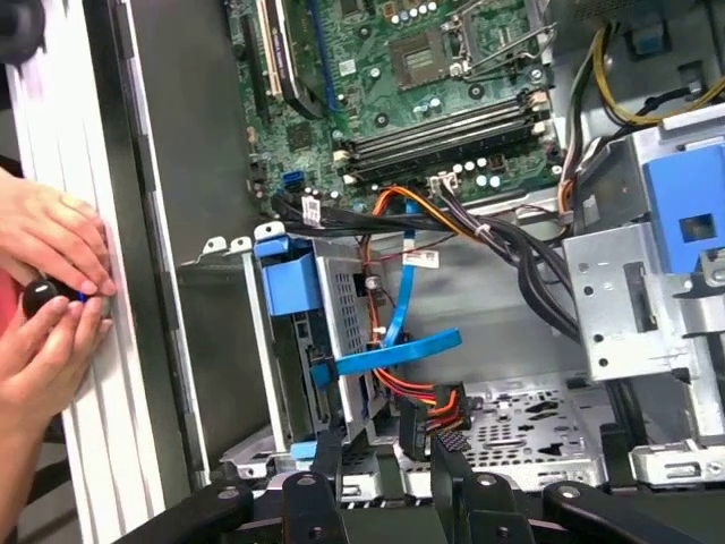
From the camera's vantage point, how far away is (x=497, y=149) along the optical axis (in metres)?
0.33

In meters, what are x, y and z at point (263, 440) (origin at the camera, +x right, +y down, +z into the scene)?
(-0.058, 0.099, 0.272)

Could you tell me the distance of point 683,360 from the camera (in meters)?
0.18

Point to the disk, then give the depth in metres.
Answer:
[293,289], 0.231 metres

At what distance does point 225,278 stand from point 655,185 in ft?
0.87

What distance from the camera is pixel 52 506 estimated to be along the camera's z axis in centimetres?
114.3

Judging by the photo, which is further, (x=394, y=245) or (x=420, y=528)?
(x=394, y=245)

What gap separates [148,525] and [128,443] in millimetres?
434

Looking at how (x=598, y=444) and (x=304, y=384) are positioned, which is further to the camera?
(x=304, y=384)

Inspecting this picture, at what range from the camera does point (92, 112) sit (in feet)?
1.55

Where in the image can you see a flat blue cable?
[399,350]

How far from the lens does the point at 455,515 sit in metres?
0.12

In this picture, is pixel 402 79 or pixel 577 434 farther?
pixel 402 79

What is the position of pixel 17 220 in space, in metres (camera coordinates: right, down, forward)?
(-0.336, -0.055, 0.436)

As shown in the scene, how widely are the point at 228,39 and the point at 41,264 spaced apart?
0.912 feet

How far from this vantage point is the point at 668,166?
17.1 centimetres

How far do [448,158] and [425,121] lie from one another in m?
0.04

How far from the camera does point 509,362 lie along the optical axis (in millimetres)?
351

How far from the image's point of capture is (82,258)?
0.44 m
